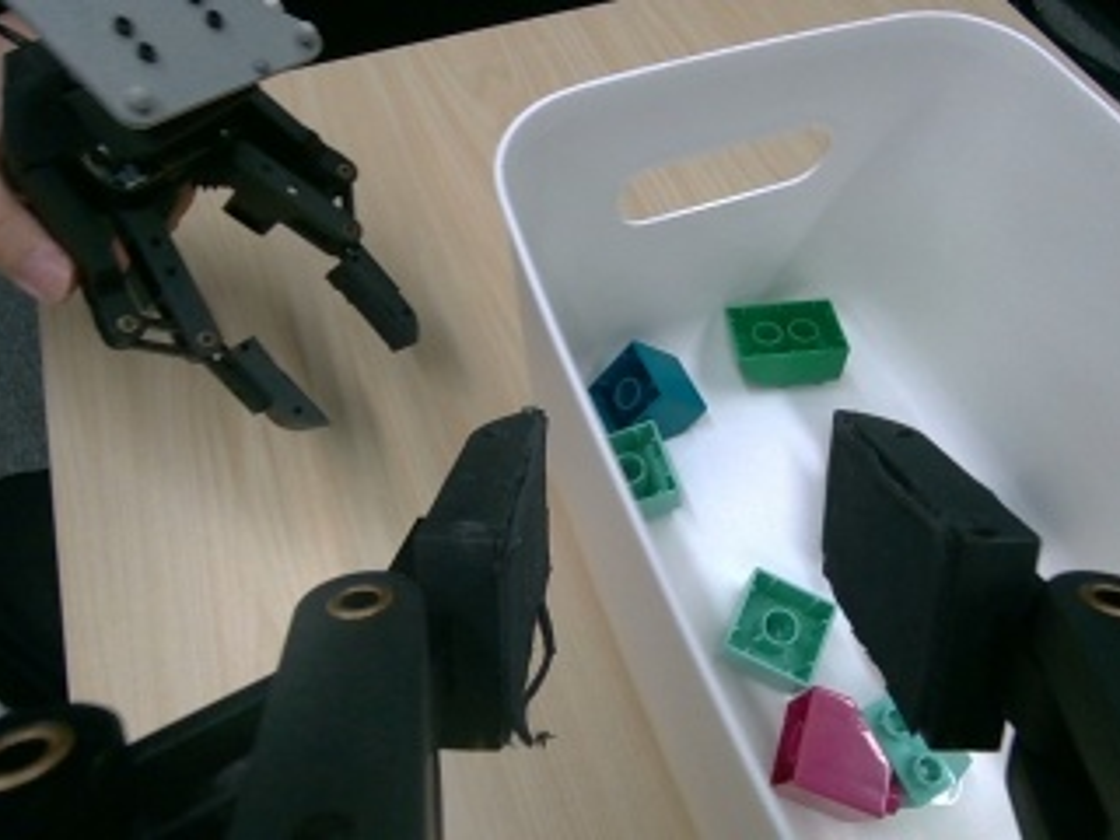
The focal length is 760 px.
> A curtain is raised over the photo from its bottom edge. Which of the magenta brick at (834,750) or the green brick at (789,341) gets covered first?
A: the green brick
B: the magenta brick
B
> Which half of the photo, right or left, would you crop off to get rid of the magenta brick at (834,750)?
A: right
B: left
A
